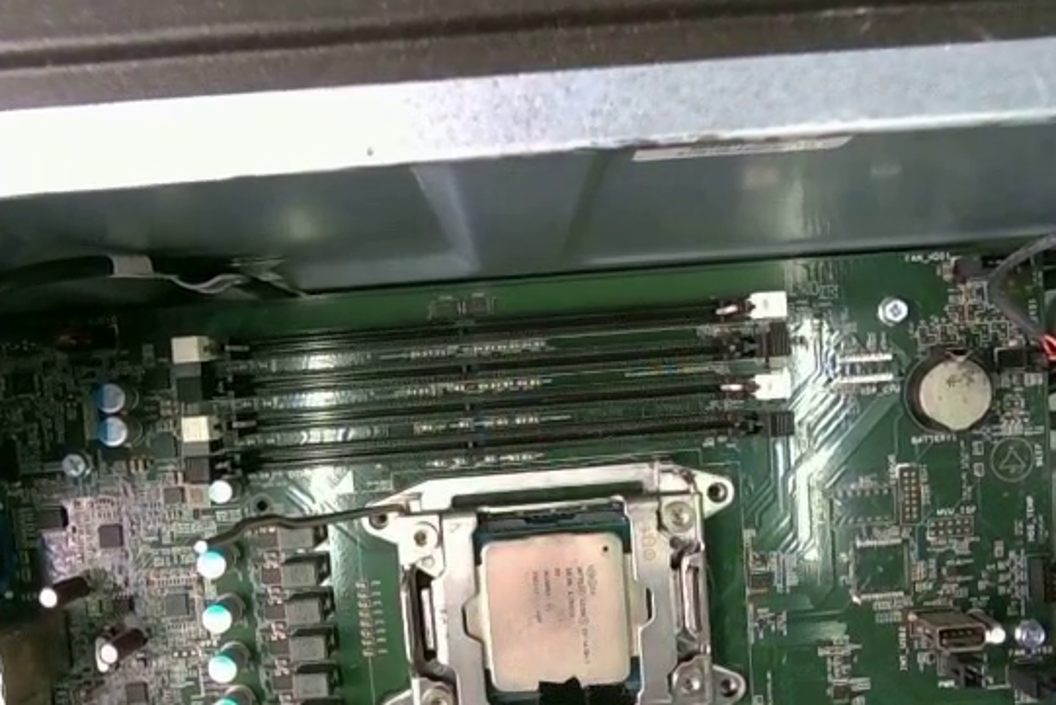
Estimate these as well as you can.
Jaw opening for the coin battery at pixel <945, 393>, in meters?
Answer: 0.024 meters
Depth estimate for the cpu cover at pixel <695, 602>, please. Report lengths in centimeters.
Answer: 21.1 centimeters
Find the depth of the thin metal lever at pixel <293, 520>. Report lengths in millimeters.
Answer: 209 millimeters
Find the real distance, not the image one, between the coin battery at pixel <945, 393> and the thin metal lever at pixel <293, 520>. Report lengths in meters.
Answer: 0.181 meters
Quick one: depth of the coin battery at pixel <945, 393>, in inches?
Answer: 8.2 inches
